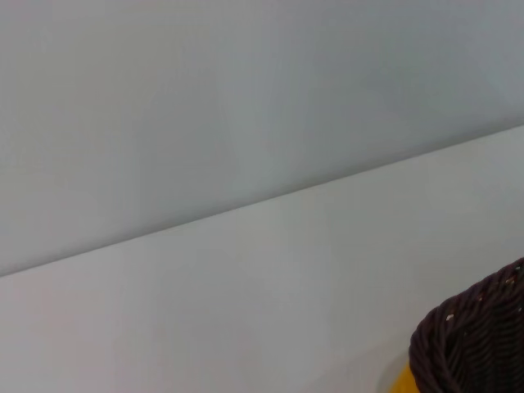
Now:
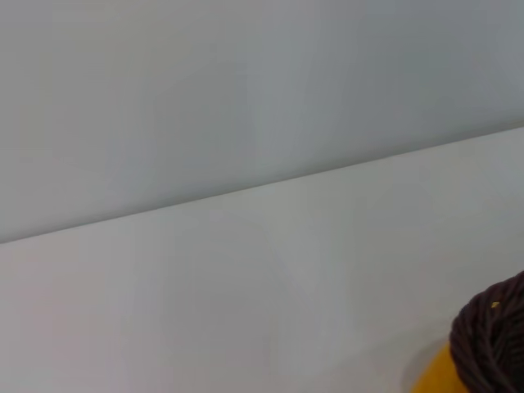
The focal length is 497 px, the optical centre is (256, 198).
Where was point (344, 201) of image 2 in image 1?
[317, 218]
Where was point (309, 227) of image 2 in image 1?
[285, 245]
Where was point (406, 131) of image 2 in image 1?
[372, 146]
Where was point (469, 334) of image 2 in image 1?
[426, 348]
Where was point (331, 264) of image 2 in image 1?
[308, 280]
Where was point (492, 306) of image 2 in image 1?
[446, 319]
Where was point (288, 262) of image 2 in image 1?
[268, 281]
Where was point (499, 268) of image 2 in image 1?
[465, 274]
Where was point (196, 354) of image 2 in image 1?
[184, 378]
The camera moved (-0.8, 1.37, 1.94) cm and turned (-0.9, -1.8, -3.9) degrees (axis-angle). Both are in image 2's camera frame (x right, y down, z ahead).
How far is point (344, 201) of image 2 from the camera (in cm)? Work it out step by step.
Match in image 1: (317, 218)
Lens distortion: small
Without the rotation = (317, 218) rotated by (0.9, 1.8, 3.9) degrees = (332, 215)
Shift in y = 215 - 201 = 14 px
Pixels from centre = 215 - 198 = 17 px
Depth = (focal length * move down - pixels from centre * move ahead) / shift = (497 * 1.37 - 17 * 1.94) / 14 = (680.89 - 32.98) / 14 = 647.91 / 14 = 46.3 cm
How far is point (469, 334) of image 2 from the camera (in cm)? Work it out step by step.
Match in image 1: (426, 348)
Lens distortion: small
Without the rotation = (426, 348) rotated by (0.9, 1.8, 3.9) degrees = (432, 353)
Shift in x = 432 - 469 = -37 px
Pixels from centre = 432 - 256 = 176 px
Depth = (focal length * move right - pixels from centre * move ahead) / shift = (497 * (-0.8) - 176 * 1.94) / (-37) = (-397.6 - 341.44) / (-37) = -739.04 / (-37) = 20.0 cm
